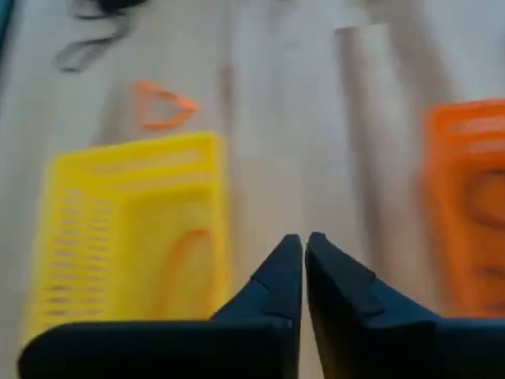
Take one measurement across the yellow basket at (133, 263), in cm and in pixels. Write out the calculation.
Physical size ≈ 11.0 cm
Opposite edges: (37, 246), (227, 221)
Size in pixels = √((227 - 37)² + (246 - 221)²) = 192 px
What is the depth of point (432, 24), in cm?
28.5
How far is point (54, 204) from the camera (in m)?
0.209
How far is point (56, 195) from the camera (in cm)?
21.2
